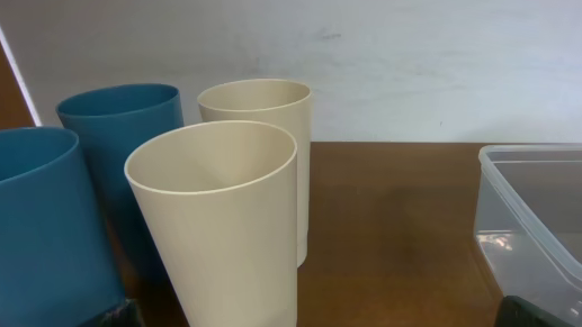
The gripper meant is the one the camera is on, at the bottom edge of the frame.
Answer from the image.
Sideways move to line up with the container at x=579, y=215, please.
Laterally, the container at x=579, y=215 lies away from the gripper tips by 271 millimeters right.
Tell me the distance from the viewpoint to the container at x=579, y=215.
In this image, the depth of the container at x=579, y=215 is roughly 387 millimeters.
